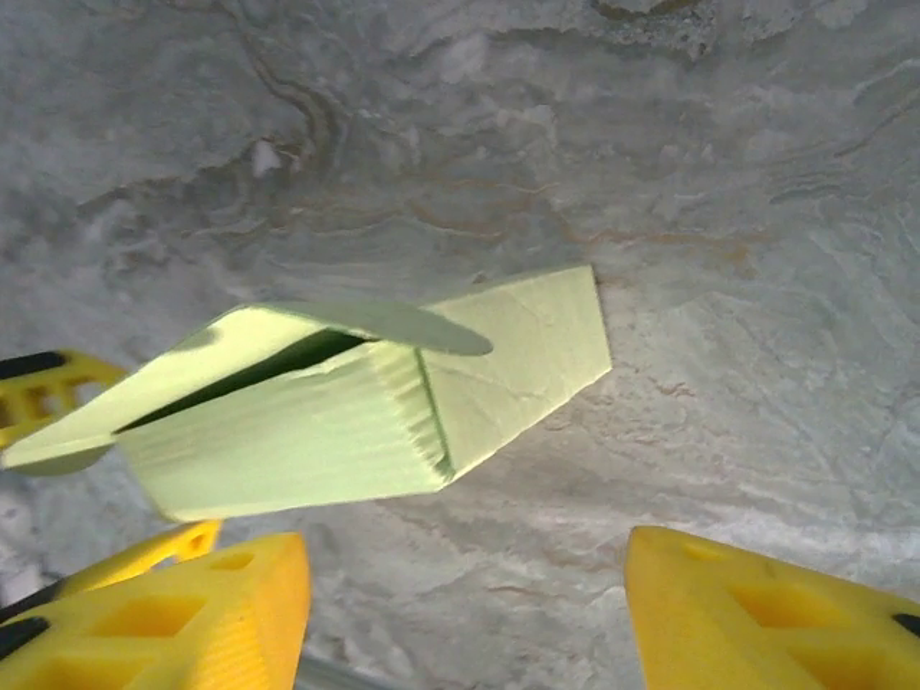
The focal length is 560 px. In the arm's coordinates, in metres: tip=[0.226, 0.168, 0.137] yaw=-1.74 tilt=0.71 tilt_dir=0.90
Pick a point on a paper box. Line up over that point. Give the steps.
Paper box: at (374, 403)
Spot straight below the gripper: (685, 410)
Error right in the picture ≈ -0.038 m
Error up in the picture ≈ 0.019 m
Picture right, in the arm's axes = (cos(yaw), sin(yaw)) = (cos(-1.74), sin(-1.74)) = (-0.168, -0.986)
Picture up, in the arm's axes = (-sin(yaw), cos(yaw)) = (0.986, -0.168)
Move = error right * picture right + error up * picture up = -0.038 * (-0.168, -0.986) + 0.019 * (0.986, -0.168) = (0.025, 0.034) m
Target = tip + move = (0.226, 0.168) + (0.025, 0.034) = (0.251, 0.202) m
Length of the move = sqrt(0.025^2 + 0.034^2) = 0.042 m
Lined up already (within 0.02 m)? 0.042 >= 0.02, so no
